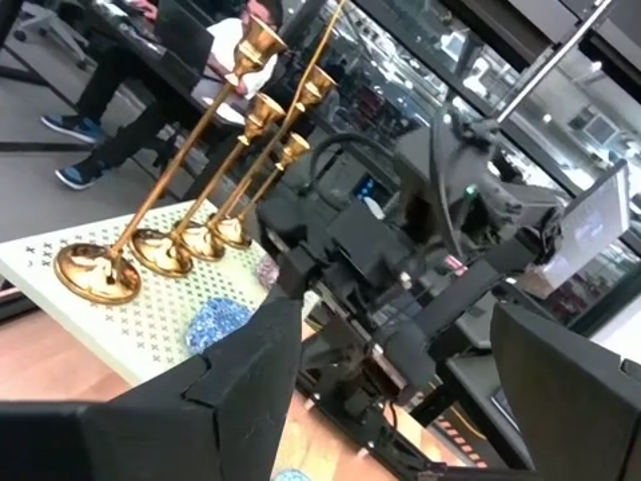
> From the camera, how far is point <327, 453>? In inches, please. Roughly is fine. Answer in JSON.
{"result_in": 23}
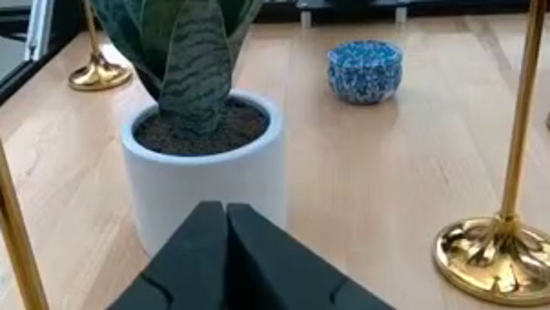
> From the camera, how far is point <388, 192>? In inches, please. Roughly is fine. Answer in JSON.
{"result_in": 16}
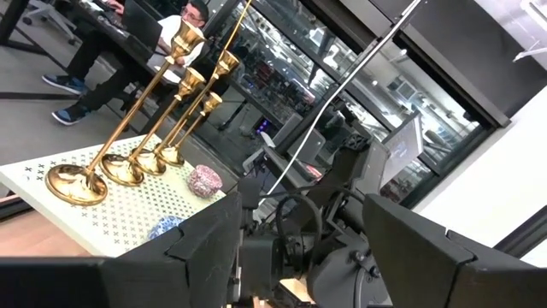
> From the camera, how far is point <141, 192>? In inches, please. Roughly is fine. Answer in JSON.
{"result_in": 17}
